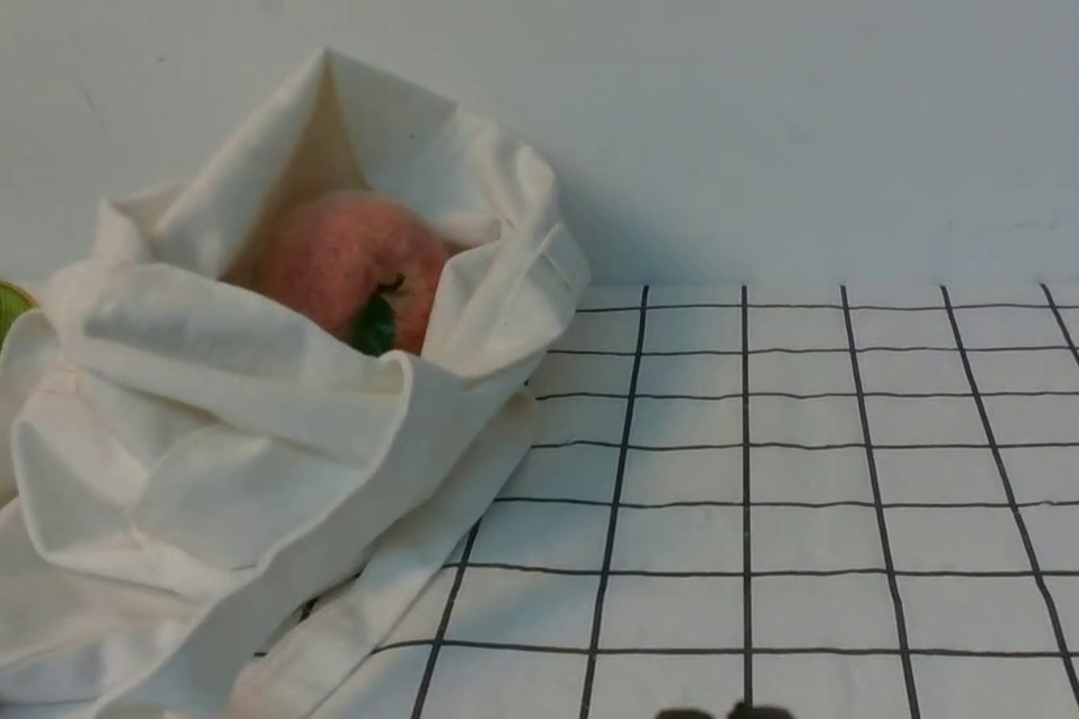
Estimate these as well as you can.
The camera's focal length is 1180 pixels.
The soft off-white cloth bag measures 15.5 centimetres across.
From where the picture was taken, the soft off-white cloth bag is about 37.4 centimetres away.
